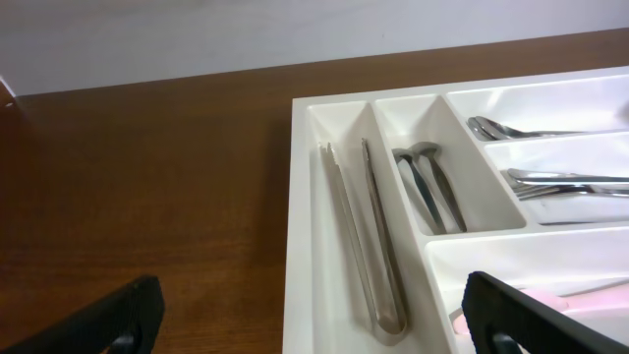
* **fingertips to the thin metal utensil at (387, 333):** 15.7 centimetres
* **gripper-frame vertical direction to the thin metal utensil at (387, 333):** down
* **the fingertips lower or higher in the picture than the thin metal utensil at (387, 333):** higher
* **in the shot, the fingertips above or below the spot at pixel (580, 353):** above
